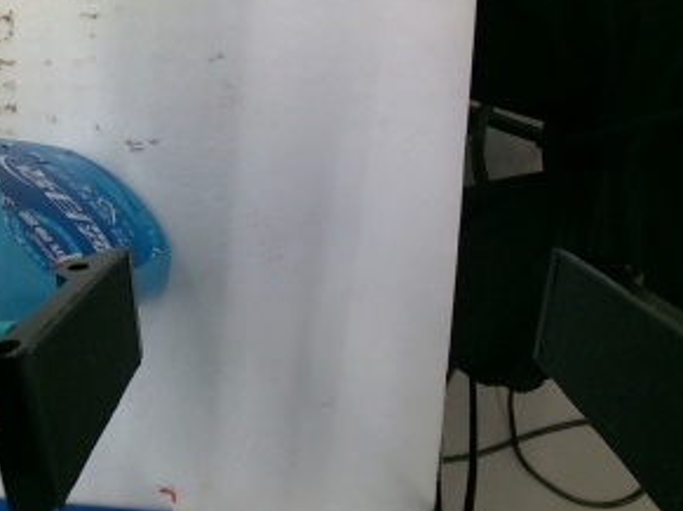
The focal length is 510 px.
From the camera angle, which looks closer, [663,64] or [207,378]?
[207,378]

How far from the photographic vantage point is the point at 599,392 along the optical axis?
0.301 ft

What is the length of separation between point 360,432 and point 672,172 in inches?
10.30

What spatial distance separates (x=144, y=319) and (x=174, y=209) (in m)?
0.06

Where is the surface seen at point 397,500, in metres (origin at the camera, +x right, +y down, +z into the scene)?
(0.030, 0.133, 0.278)

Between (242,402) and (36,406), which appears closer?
(36,406)

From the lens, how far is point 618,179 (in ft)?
1.17

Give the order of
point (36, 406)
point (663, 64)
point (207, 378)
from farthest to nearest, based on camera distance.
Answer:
point (663, 64) → point (207, 378) → point (36, 406)

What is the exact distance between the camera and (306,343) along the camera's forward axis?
0.865ft

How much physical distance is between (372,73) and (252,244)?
10.2 centimetres

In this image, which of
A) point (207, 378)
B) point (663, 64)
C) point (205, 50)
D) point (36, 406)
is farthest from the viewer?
point (663, 64)

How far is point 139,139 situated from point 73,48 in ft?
0.18

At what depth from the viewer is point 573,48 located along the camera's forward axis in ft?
1.15

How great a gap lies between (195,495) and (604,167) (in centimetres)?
33.1

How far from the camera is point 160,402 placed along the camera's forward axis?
263 mm

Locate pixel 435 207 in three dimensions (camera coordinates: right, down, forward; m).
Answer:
(0.046, -0.024, 0.259)

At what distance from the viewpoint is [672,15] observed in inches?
13.11

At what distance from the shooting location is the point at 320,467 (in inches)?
10.73

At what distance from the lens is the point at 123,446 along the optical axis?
26.5 centimetres

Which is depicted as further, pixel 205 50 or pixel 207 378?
pixel 207 378

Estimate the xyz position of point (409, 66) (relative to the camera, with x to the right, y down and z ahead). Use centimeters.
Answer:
(3.2, -9.0, 24.9)

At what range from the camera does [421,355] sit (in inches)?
10.56

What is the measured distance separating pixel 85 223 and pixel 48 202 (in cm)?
1.6
